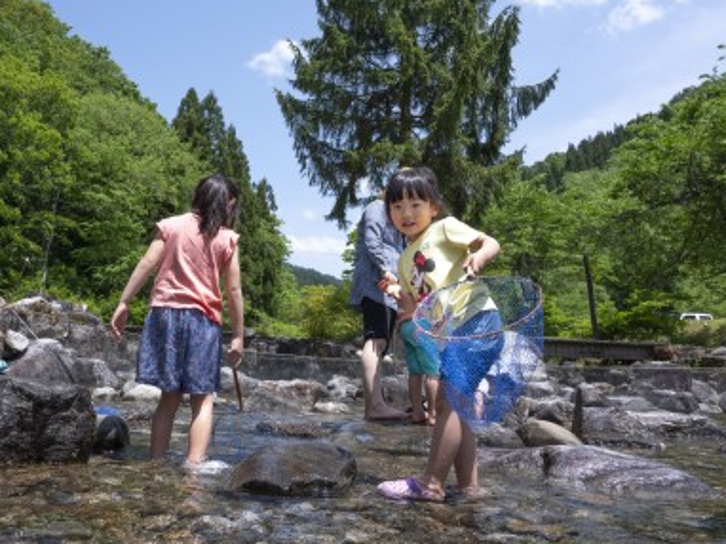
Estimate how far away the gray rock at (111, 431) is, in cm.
497.1
